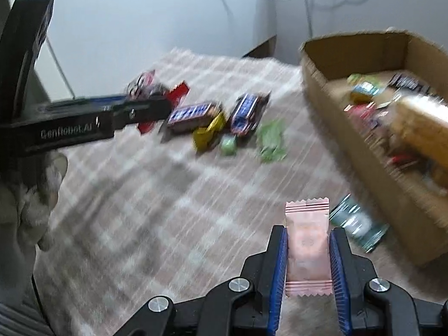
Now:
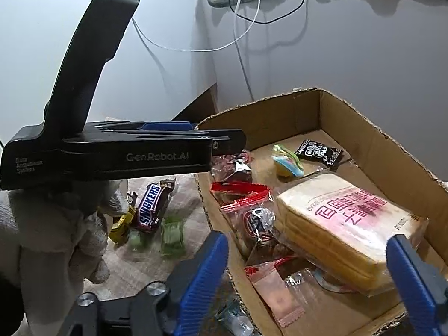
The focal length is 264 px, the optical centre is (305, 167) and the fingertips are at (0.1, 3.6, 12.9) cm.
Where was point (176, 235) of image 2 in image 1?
[276, 140]
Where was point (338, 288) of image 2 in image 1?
[446, 191]
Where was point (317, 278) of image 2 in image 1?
[426, 181]
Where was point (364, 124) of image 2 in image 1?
out of view
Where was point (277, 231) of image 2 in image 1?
[392, 133]
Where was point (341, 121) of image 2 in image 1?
[429, 62]
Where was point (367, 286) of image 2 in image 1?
out of view
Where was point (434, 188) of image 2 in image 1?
out of view
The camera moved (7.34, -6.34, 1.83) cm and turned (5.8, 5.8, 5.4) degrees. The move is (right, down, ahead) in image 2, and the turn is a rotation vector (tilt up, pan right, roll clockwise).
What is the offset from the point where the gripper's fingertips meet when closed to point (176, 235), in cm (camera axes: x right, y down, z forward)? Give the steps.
Same point in image 1: (276, 140)
Lens distortion: too large to triangulate
Depth by eye: about 23.5 cm
Right of the camera: about -12.9 cm
Down from the camera: about 6.8 cm
Offset = (right, down, depth) - fingertips = (-12.9, 6.8, 23.5) - (0.1, 3.6, 12.9) = (-13.0, 3.2, 10.6) cm
Would closing now pinch that exact spot? no
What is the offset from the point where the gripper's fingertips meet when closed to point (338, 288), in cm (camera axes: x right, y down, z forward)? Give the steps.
Same point in image 1: (446, 191)
Lens distortion: too large to triangulate
Depth by eye: about 19.0 cm
Right of the camera: about 2.6 cm
Down from the camera: about 9.5 cm
Offset = (right, down, depth) - fingertips = (2.6, 9.5, 19.0) - (0.1, 3.6, 12.9) = (2.5, 5.9, 6.1) cm
Would closing now pinch that exact spot? no
